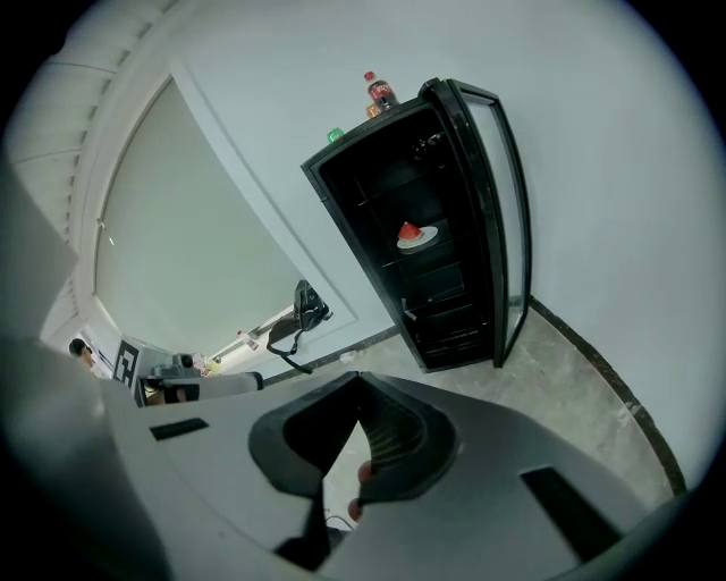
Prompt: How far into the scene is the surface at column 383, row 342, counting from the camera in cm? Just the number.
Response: 119.6

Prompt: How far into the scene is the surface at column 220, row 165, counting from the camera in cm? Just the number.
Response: 61.3

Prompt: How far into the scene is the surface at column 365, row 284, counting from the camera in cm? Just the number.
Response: 96.6

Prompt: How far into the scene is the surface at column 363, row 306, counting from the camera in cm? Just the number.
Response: 104.9

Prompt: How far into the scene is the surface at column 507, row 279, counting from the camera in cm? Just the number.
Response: 41.0

